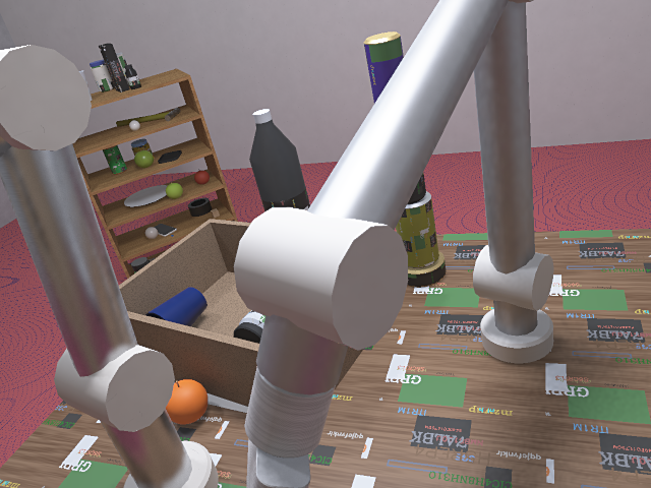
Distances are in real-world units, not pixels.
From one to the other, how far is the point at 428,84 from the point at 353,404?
0.482m

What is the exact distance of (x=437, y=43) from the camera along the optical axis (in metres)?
0.431

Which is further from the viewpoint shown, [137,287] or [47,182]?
[137,287]

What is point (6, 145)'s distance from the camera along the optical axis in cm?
45.3

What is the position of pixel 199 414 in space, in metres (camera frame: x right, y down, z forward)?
(-0.175, 0.237, 0.765)

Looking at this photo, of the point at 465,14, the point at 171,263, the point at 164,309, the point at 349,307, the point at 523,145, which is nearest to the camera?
the point at 349,307

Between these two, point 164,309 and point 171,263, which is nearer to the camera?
point 164,309

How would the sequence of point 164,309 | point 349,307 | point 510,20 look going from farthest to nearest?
point 164,309, point 510,20, point 349,307

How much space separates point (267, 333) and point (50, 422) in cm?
67.6

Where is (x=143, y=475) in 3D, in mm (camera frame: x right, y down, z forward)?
(-203, 259, 616)

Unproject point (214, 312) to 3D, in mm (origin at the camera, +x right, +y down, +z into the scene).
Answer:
(-205, 126, 1014)

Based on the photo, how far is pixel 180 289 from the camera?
1033mm

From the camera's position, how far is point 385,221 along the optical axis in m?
0.345

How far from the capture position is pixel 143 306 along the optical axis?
0.965 meters

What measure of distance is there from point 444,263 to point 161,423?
1.773ft

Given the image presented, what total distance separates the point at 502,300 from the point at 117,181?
197.0 cm

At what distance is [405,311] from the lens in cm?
90.0

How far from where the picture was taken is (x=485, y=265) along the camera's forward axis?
0.719 metres

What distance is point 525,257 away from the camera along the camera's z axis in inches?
26.96

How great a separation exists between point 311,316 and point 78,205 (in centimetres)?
30.3

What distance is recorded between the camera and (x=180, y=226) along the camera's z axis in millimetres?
2598

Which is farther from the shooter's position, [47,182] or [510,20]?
[510,20]

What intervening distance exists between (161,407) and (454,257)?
1.989 ft
